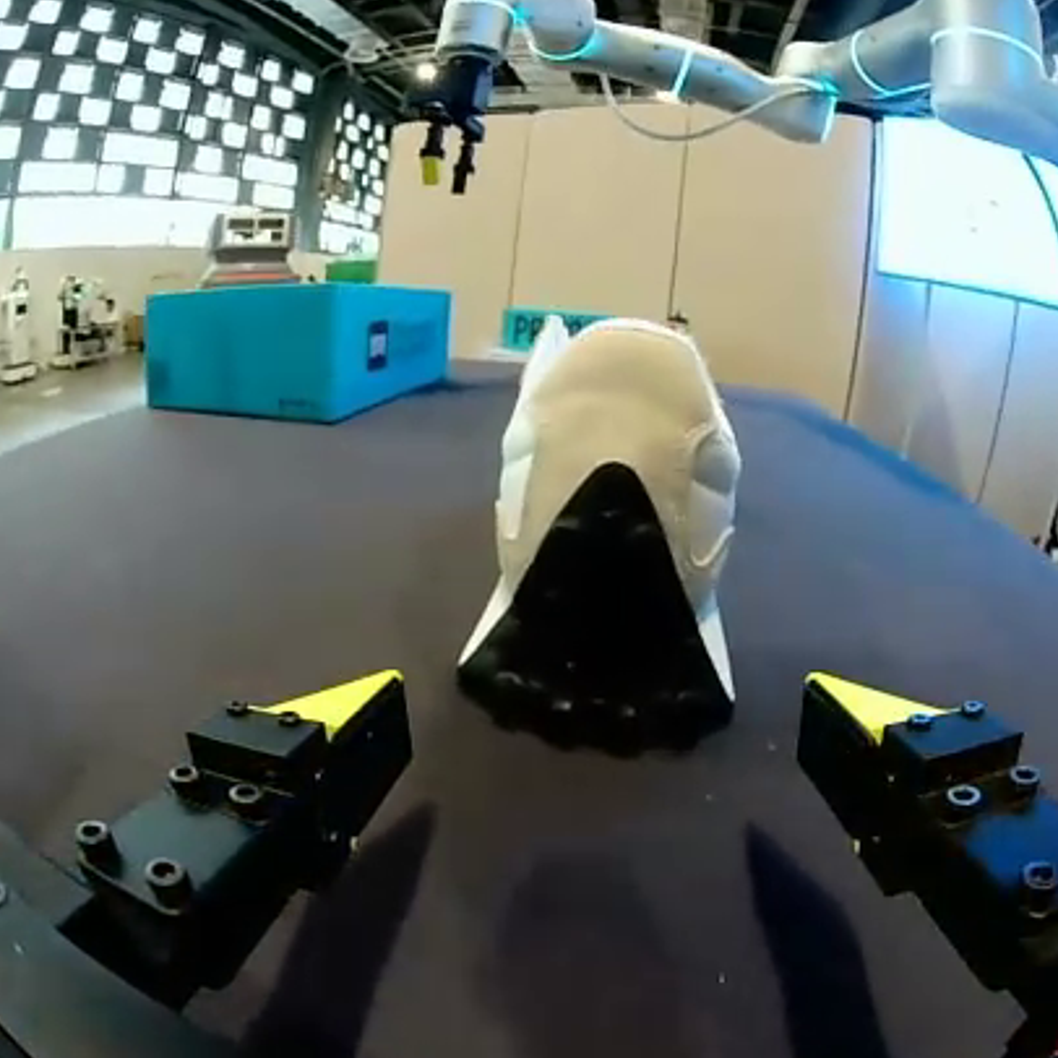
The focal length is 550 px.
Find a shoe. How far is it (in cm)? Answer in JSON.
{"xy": [608, 525], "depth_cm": 14.0}
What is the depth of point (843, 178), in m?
1.898
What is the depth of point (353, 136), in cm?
568.8
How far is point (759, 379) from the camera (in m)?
2.245
